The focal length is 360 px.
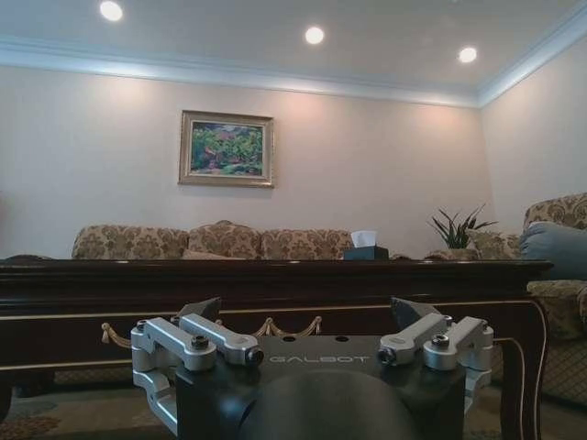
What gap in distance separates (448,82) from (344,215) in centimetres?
184.7

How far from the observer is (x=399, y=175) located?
336.8 cm

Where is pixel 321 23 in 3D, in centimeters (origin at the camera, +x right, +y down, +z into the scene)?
(25.9, -158.2, 281.8)

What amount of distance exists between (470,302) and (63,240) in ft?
9.185

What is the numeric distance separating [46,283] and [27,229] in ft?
8.048

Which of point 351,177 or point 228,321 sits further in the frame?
point 351,177

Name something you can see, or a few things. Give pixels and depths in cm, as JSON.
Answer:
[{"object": "framed painting", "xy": [226, 148], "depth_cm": 308.7}]

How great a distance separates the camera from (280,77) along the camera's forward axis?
334.8 centimetres

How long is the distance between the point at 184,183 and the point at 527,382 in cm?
264.1

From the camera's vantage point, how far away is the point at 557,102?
2898 mm

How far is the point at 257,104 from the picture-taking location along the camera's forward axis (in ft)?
10.647

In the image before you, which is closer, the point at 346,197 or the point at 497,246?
the point at 497,246

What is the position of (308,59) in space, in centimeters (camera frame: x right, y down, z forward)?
(18.0, -148.8, 323.7)

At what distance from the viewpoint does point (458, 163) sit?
353.2 cm

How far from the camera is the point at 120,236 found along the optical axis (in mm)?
2499

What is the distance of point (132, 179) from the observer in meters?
2.888

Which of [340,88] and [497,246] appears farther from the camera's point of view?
[340,88]

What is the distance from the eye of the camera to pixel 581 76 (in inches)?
107.00
